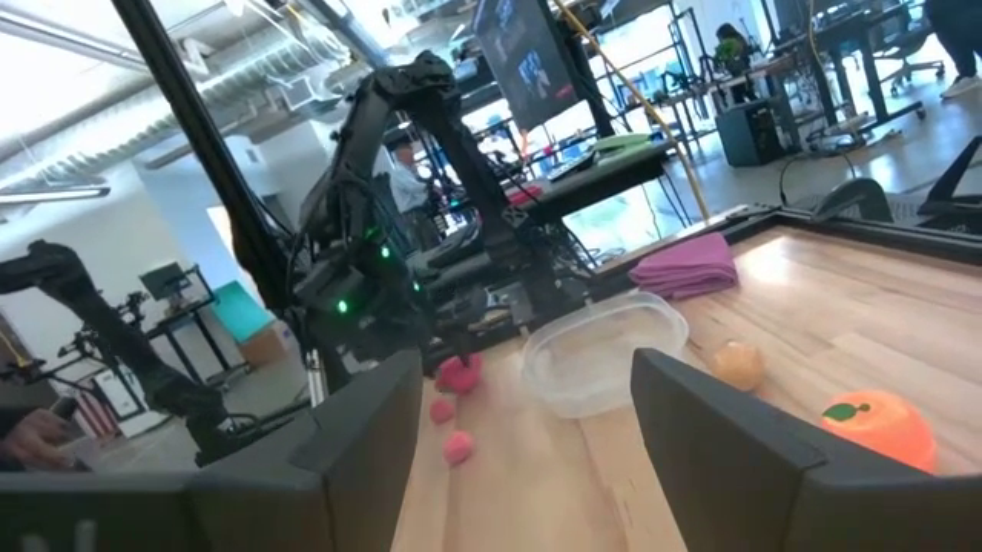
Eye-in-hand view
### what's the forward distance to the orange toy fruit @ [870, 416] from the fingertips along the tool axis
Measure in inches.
6in.

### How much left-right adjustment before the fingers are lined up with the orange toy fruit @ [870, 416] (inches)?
Right by 8in.

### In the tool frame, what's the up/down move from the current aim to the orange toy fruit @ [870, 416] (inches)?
Down by 5in.

